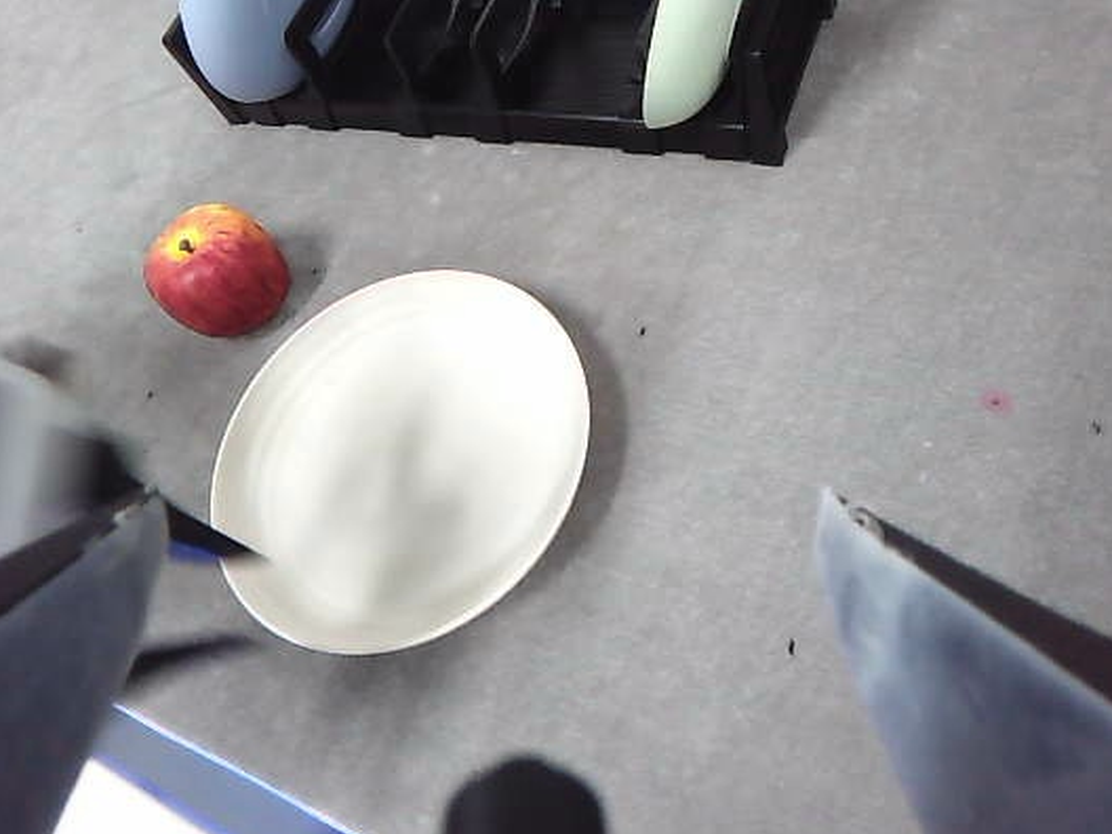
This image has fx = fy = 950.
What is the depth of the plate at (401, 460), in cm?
44.9
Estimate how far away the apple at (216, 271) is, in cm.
53.4
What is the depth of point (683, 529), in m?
0.41
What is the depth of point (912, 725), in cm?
11.0
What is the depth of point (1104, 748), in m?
0.08
